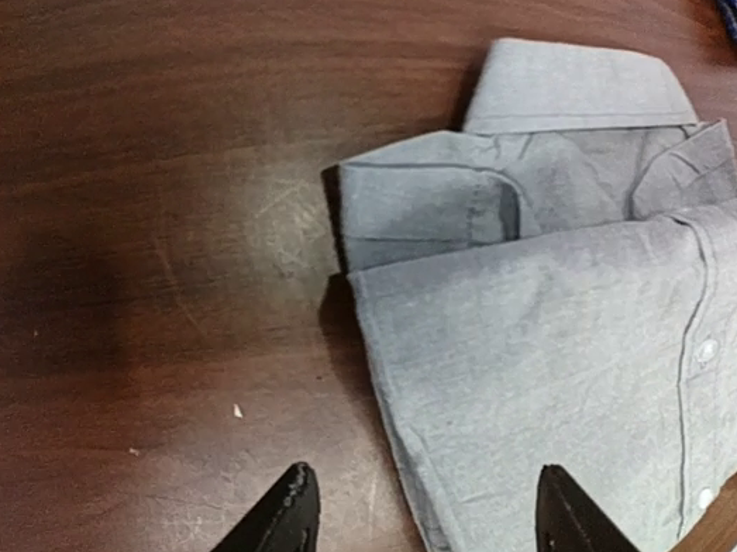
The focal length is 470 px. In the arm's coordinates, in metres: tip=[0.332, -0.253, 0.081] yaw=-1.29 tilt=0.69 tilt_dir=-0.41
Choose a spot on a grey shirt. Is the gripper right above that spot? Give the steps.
Grey shirt: pixel (581, 303)
Where the gripper would land: (330, 412)
Offset right in the image ~ 0.069 m
Offset up in the image ~ 0.038 m
Image right, in the arm's axes = (cos(yaw), sin(yaw)) = (cos(-1.29), sin(-1.29)) = (0.277, -0.961)
Image up, in the arm's axes = (-sin(yaw), cos(yaw)) = (0.961, 0.277)
Move = offset right * image right + offset up * image up = 0.069 * (0.277, -0.961) + 0.038 * (0.961, 0.277) = (0.056, -0.056) m
Goal = tip + move = (0.332, -0.253) + (0.056, -0.056) = (0.388, -0.309) m
Length of the move = sqrt(0.056**2 + (-0.056)**2) = 0.079 m
Lined up (within 0.02 m)? 0.079 >= 0.02, so no
